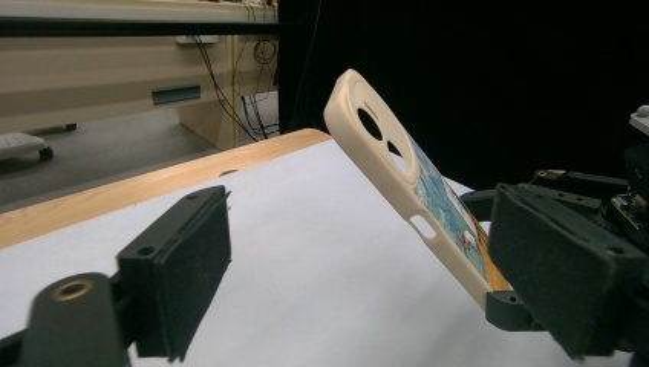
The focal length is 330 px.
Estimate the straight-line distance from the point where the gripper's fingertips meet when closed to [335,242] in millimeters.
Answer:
270

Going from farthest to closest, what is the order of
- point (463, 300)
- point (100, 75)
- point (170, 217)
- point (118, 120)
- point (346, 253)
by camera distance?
1. point (118, 120)
2. point (100, 75)
3. point (346, 253)
4. point (463, 300)
5. point (170, 217)

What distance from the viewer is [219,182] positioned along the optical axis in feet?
1.481

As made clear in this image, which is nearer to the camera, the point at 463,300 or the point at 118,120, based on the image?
the point at 463,300

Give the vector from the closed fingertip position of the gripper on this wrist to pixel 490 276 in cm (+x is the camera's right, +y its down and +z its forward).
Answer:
(8.3, 4.5, 7.2)

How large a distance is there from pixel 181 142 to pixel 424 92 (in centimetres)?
132.6

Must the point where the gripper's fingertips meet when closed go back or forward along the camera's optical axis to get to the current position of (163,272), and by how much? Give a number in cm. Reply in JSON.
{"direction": "back", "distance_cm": 5.2}

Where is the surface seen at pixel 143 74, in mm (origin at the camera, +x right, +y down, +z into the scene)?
(-723, -433, 1306)

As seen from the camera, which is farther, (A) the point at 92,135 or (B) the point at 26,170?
(A) the point at 92,135

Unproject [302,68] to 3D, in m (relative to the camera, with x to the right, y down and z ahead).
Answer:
(-0.103, -0.508, 1.463)

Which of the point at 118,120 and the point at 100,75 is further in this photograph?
the point at 118,120

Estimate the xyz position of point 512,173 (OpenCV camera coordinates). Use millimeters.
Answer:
(644, -34, 1142)

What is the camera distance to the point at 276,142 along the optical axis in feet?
2.036

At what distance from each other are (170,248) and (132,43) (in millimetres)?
1447

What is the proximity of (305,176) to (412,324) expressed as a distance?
262 mm

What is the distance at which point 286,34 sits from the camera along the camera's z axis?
4.448 ft

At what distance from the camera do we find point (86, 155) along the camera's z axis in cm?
163.6

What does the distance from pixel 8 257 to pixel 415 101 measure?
4.280ft

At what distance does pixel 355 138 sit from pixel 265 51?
1.688m

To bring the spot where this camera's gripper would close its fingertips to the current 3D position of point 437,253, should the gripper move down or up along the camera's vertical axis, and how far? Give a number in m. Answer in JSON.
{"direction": "down", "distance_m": 0.027}

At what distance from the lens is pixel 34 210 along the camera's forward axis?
1.261 feet

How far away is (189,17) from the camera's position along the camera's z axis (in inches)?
51.22

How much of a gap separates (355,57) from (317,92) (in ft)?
0.779

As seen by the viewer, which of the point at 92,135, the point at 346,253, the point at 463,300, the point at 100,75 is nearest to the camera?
the point at 463,300

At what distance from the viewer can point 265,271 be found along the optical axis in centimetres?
32.8

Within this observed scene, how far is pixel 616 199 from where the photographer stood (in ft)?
0.659

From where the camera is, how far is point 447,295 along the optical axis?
0.327 m
